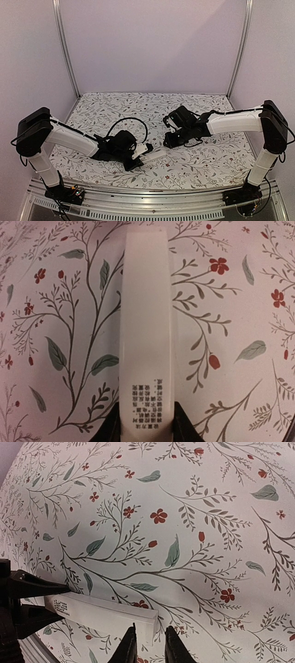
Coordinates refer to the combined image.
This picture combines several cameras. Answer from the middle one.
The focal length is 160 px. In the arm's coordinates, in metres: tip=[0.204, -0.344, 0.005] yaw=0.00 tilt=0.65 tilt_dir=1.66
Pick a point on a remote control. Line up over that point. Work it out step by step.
Remote control: pixel (146, 313)
Where the gripper would land: (146, 408)
Gap right in the image ≈ 0.002 m
Gap up in the image ≈ 0.057 m
Image right, in the arm's axes = (cos(yaw), sin(yaw)) = (cos(0.00), sin(0.00)) = (1.000, 0.000)
Image up, in the arm's axes = (-sin(yaw), cos(yaw)) = (0.000, 1.000)
Move = gap right × image right + gap up × image up = 0.002 × (1.000, 0.000) + 0.057 × (0.000, 1.000) = (0.002, 0.057) m
Goal = tip + move = (0.204, -0.344) + (0.002, 0.057) = (0.206, -0.287) m
Length of the move = √(0.002² + 0.057²) = 0.057 m
Lined up before the move (within 0.02 m)? 0.057 ≥ 0.02, so no
